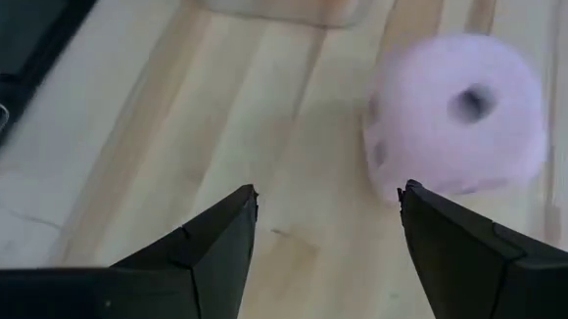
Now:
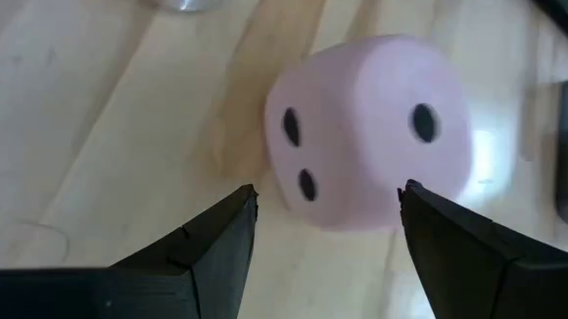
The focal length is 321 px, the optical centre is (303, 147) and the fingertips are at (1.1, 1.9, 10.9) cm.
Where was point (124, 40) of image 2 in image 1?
[311, 51]
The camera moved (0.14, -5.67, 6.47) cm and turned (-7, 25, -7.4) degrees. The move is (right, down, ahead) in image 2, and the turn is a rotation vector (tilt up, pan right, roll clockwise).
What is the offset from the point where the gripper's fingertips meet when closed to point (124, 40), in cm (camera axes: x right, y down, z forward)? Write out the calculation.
Match in image 1: (311, 51)
Lens distortion: small
Corrected for the turn = (311, 51) rotated by (7, -25, 7.4) degrees = (178, -12)
Disparity in x = 178 − 124 = 54 px
Pixels from centre = 178 − 303 = -125 px
Depth = (focal length × move right − pixels from centre × move ahead) ÷ disparity = (321 × 0.14 − (-125) × 6.47) ÷ 54 = (44.94 − (-808.75)) ÷ 54 = 853.69 ÷ 54 = 15.8 cm
Right of the camera = (x − centre x) × depth ÷ focal length = (124 − 303) × 15.8 ÷ 321 = -8.8 cm
Down from the camera = (y − centre y) × depth ÷ focal length = (40 − 147) × 15.8 ÷ 321 = -5.3 cm
From the fingertips = (right, down, depth) − fingertips = (-8.8, -5.3, 15.8) − (1.1, 1.9, 10.9) = (-9.9, -7.2, 4.9) cm
Is that point where the fingertips would close? no
